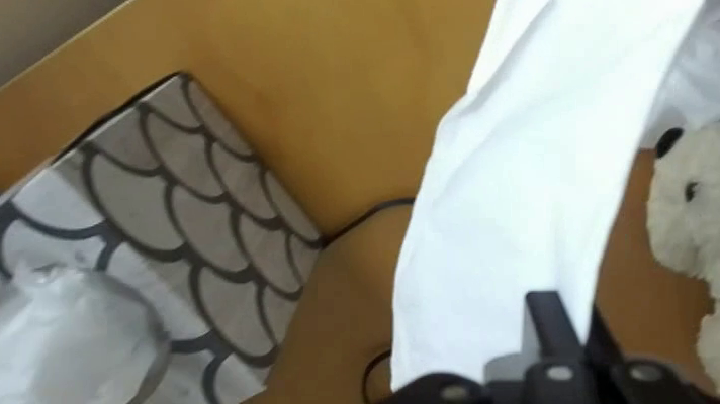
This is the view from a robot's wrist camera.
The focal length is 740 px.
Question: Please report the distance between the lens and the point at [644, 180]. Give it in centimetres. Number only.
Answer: 36.5

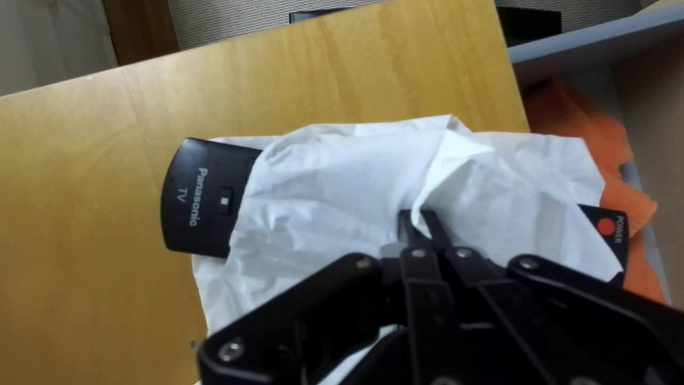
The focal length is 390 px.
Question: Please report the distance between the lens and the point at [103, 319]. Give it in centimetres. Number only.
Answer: 18.8

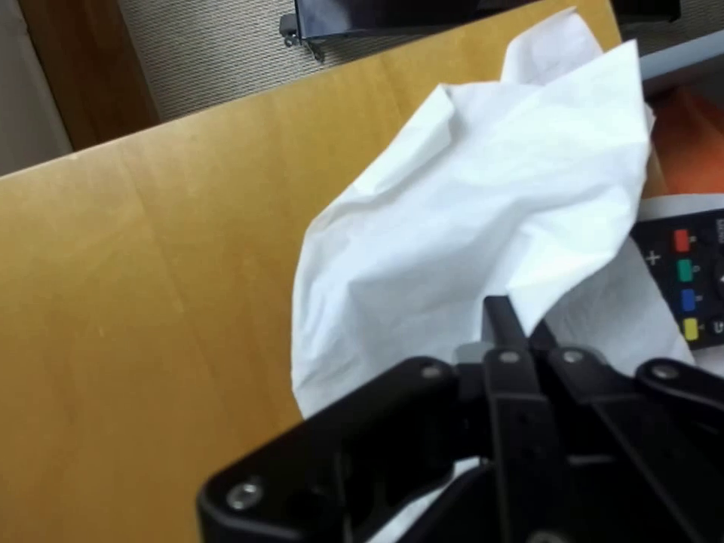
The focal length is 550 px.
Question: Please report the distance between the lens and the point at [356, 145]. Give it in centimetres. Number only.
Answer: 20.4

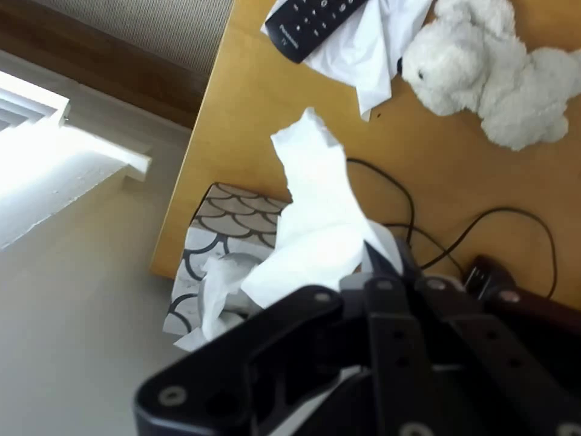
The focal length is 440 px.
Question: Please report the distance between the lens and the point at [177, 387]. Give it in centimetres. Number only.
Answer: 8.8

